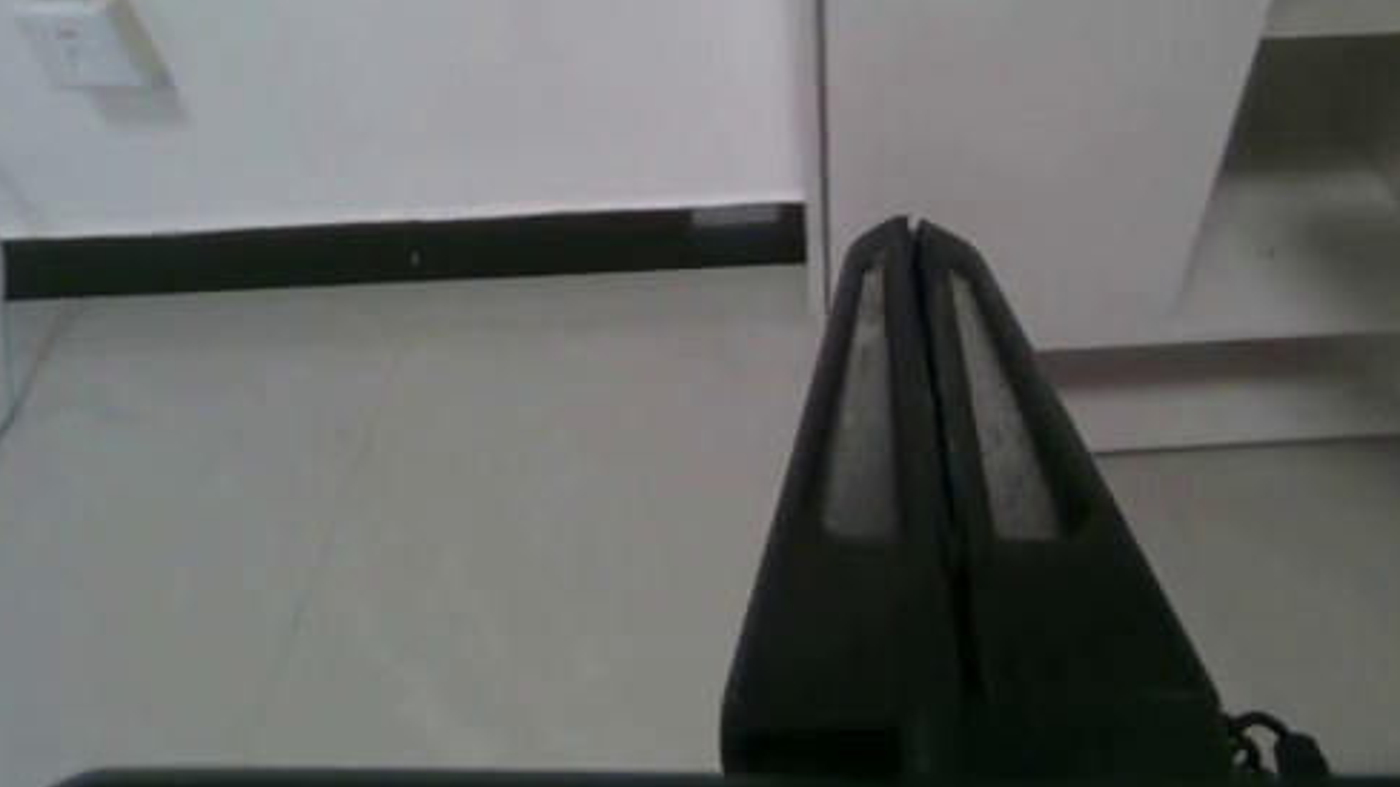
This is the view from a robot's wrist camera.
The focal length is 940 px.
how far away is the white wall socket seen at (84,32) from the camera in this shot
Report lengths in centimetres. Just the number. 58.1
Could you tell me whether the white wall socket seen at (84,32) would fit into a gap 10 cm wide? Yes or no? Yes
